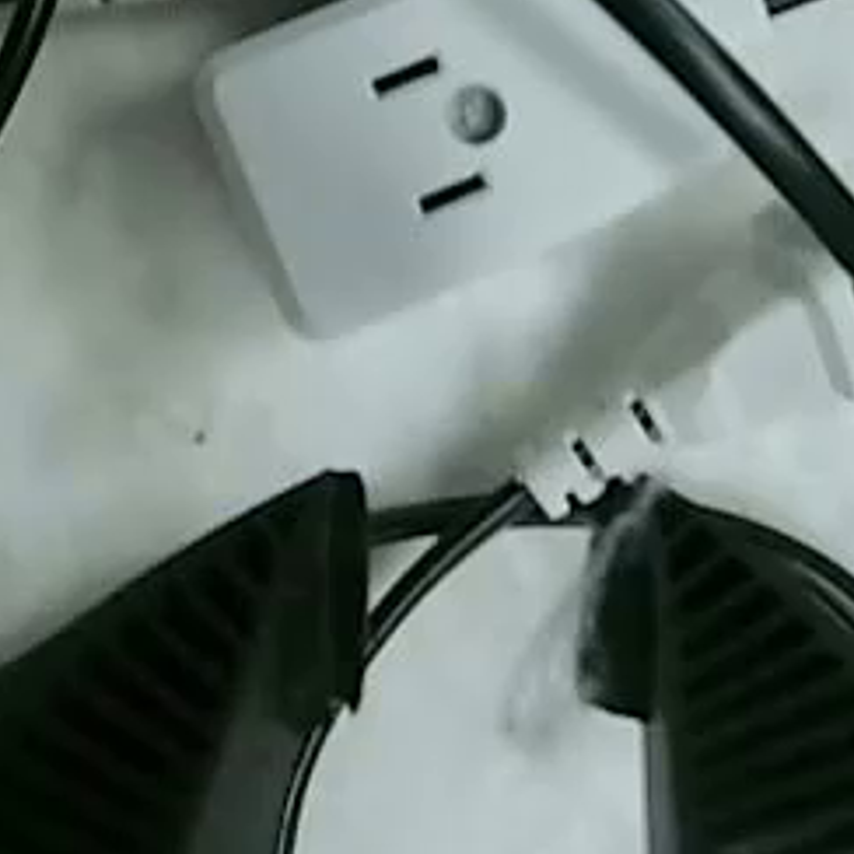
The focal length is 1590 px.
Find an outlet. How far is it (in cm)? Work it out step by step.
Pixel: (432, 131)
Opposite edges: (243, 211), (634, 48)
Size in pixels = sqrt((634 - 243)^2 + (211 - 48)^2) = 424 px
Real size ≈ 4.0 cm
Depth = focal length * real size / size in pixels = 1590 * 4.0 / 424 = 15.0 cm
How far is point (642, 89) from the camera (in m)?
0.150
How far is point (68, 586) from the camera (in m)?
0.170
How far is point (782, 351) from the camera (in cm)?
15.4
